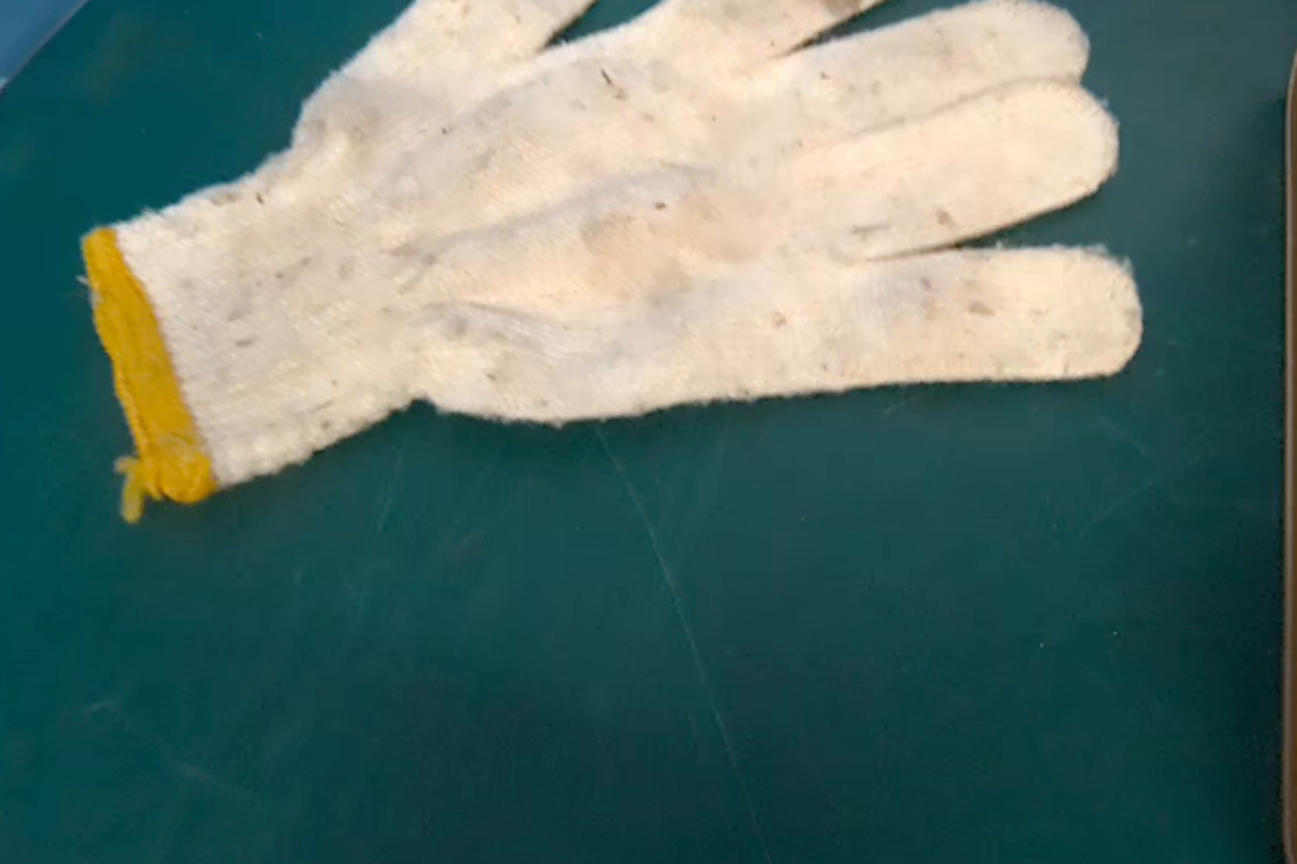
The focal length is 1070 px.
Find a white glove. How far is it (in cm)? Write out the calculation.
Pixel: (663, 212)
Edges: (86, 237), (1082, 89)
Size in pixels = √((1082 - 86)² + (237 - 89)²) = 1007 px
Actual size ≈ 20.1 cm
Depth = focal length · actual size / size in pixels = 1070 · 20.1 / 1007 = 21.4 cm
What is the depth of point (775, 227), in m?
0.207
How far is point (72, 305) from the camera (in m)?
0.206
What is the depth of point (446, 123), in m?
0.220
